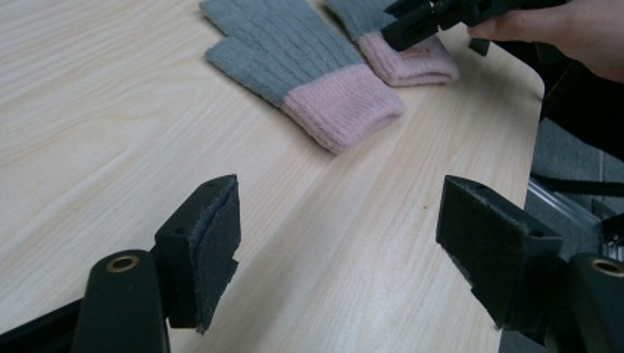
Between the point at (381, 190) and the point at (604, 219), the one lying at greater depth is the point at (604, 219).
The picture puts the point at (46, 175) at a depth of 6.0 inches.
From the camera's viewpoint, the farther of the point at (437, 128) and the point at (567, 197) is the point at (567, 197).
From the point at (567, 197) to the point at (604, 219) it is 6.2 inches.
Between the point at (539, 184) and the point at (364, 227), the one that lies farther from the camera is the point at (539, 184).
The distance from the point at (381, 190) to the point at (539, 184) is 50.8 inches.
